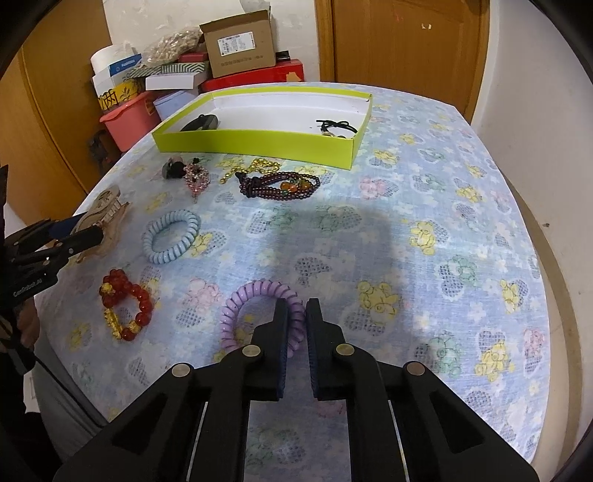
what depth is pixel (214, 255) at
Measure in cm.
15.7 cm.
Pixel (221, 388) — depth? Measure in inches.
2.3 in.
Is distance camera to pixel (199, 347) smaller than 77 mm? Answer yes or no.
No.
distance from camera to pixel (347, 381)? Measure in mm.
67 mm.
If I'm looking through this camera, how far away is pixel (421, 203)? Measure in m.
0.168 m.
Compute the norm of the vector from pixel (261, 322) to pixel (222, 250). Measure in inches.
2.4 in.
